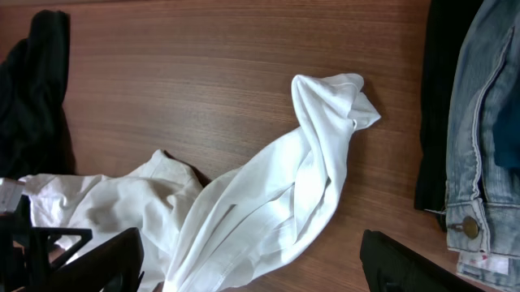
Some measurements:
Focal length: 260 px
Is it true that advancing the gripper 300 millimeters would make its fingertips overshoot the white cloth @ [224, 232]? Write 1 for yes and 0 for no.

1

What 3D move in camera directions (left/right, up/down, forward/back) takes the white cloth @ [224, 232] to the position of the black garment @ [452, 13]? Report lengths in millimetres. Use signs: + is right and down and forward.

230, -231, -48

